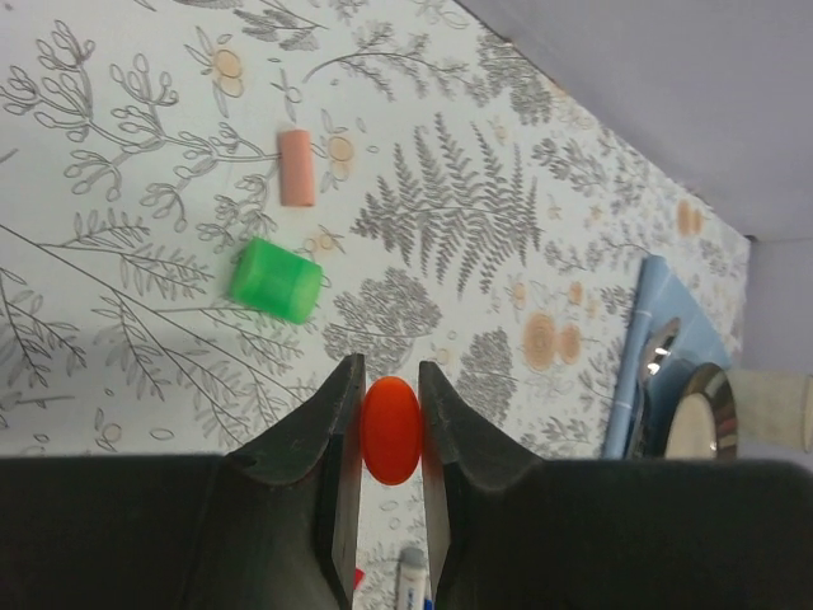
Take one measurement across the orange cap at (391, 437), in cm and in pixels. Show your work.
Physical size ≈ 2.7 cm
Endpoints: (391, 376), (391, 484)
Size in pixels = 484 − 376 = 108 px
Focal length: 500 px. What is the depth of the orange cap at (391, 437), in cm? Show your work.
Depth = focal length × physical size / size in pixels = 500 × 2.7 / 108 = 12.5 cm
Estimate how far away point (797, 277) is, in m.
0.683
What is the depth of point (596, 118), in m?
0.385
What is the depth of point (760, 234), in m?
0.684
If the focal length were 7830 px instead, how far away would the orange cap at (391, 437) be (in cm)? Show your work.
Depth = focal length × physical size / size in pixels = 7830 × 2.7 / 108 = 195.8 cm
